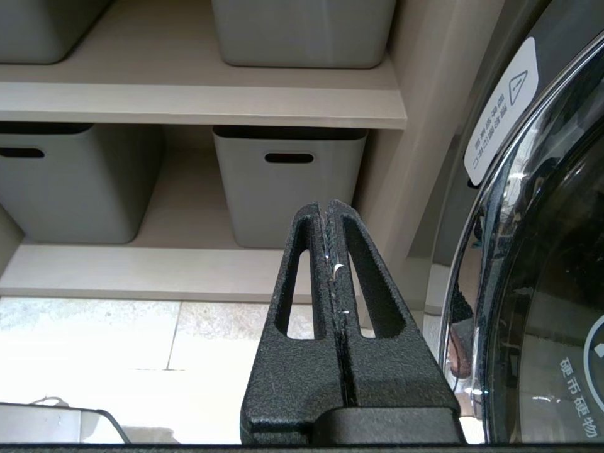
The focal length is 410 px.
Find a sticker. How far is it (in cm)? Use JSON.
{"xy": [514, 92], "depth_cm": 26.2}
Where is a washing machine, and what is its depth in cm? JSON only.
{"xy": [567, 329], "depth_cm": 22.3}
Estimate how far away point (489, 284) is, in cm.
29.6
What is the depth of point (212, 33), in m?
0.644
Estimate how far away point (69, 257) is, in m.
0.846
